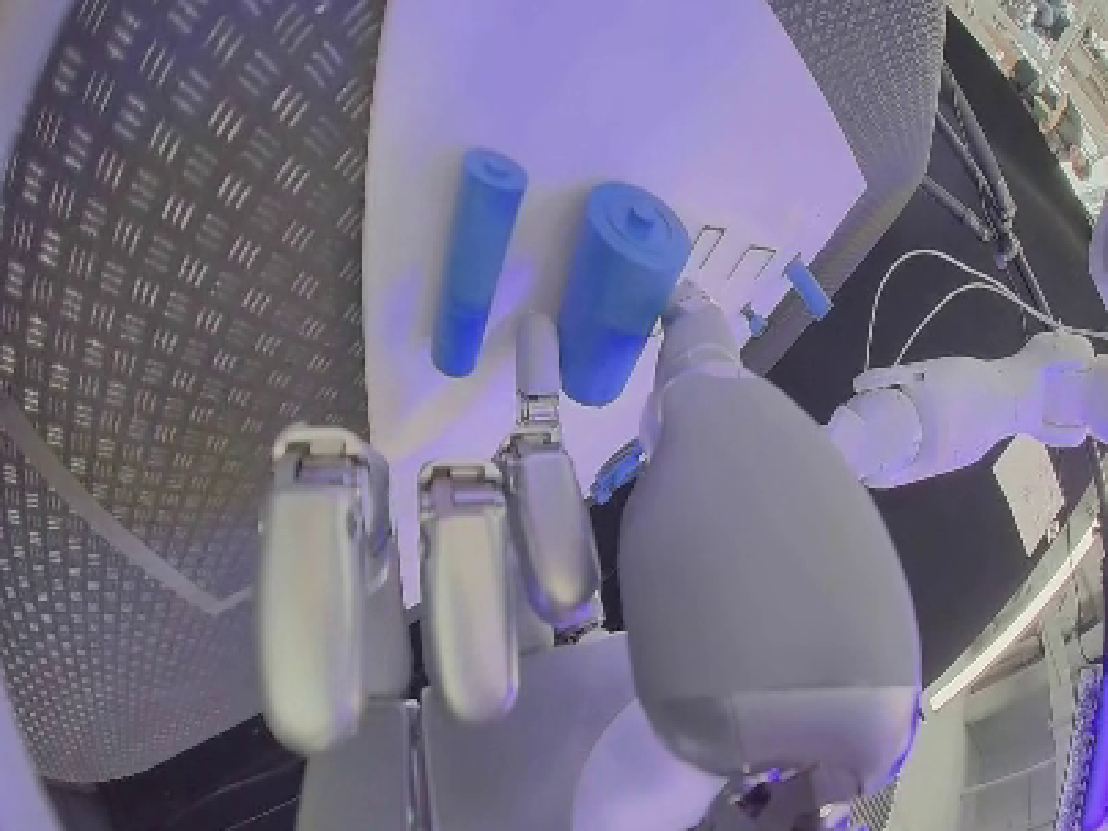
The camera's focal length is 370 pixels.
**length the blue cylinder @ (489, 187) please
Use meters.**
0.051 m or so.

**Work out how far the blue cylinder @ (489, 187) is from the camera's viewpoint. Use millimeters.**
Around 68 mm.

